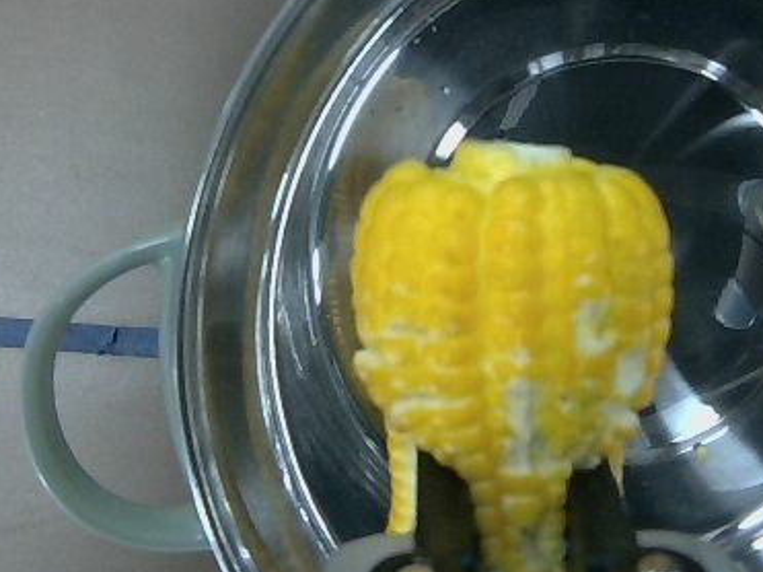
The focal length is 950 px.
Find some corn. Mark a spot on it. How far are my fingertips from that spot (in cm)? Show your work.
Where the fingertips would meet: at (507, 496), depth ≈ 16.0 cm
Corn: at (513, 268), depth ≈ 13.0 cm
Forward = object depth − fingertip depth = 13.0 − 16.0 = -3.0 cm
Right of the fingertips ≈ -0.2 cm
Down from the fingertips ≈ -4.2 cm
Straight-line distance = √(forward² + right² + down²) = √((-3.0)² + (-0.2)² + (-4.2)²) = 5.2 cm
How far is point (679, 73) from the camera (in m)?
0.299
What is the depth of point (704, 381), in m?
0.311
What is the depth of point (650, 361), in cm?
14.1
